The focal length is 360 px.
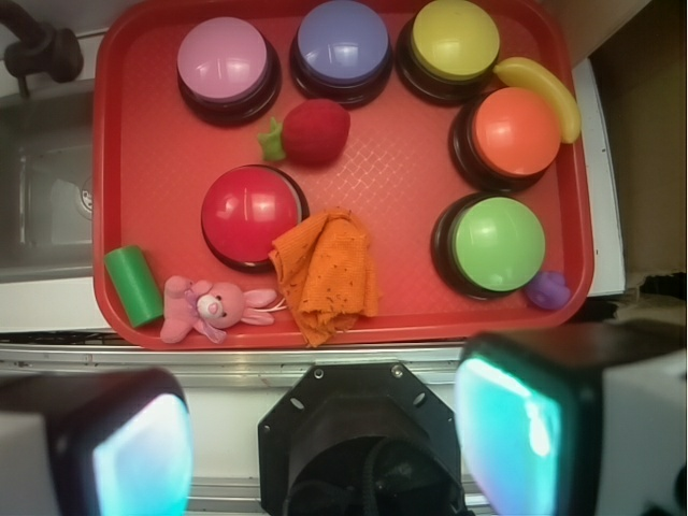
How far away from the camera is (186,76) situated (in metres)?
0.264

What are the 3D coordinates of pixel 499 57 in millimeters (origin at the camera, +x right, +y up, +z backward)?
(150, 179, -295)

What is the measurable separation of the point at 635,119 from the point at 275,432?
1.298 ft

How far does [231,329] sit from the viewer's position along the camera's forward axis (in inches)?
11.01

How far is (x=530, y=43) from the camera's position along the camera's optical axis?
29.6 centimetres

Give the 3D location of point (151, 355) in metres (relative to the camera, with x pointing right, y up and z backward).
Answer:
(-0.141, -0.074, -0.280)

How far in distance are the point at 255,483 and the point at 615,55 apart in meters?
0.486

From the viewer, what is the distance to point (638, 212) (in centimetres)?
28.8

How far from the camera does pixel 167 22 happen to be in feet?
0.958

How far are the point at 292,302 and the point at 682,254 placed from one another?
0.308 m

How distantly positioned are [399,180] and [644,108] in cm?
22.2

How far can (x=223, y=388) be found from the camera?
279mm

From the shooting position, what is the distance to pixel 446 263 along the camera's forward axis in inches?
10.85

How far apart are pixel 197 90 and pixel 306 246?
148 mm

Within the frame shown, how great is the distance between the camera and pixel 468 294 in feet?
0.928

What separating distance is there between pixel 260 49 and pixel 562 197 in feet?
0.909

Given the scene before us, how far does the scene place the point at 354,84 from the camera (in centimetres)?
27.0

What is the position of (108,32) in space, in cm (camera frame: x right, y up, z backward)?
(-18.9, 19.9, -28.4)
